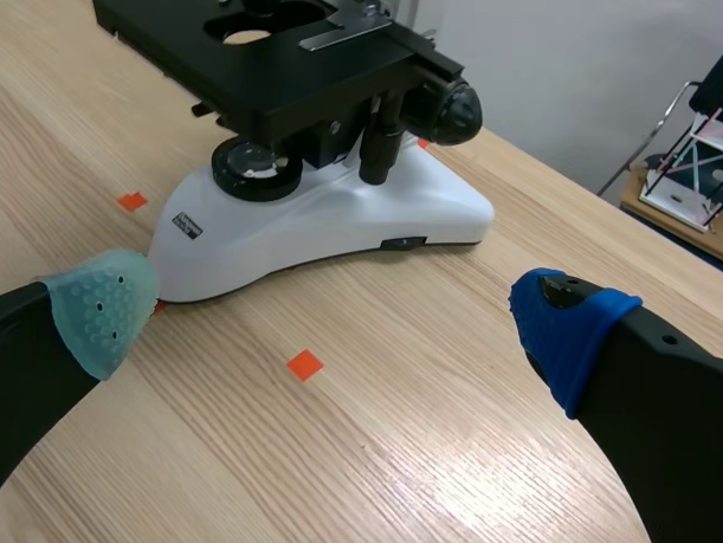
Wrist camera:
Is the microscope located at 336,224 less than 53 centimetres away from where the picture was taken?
yep

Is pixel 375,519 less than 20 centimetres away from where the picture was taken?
nope

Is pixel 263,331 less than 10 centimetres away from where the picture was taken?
nope

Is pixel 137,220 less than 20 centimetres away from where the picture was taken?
nope

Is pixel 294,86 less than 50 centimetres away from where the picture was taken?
yep

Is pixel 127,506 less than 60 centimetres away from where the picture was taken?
yep

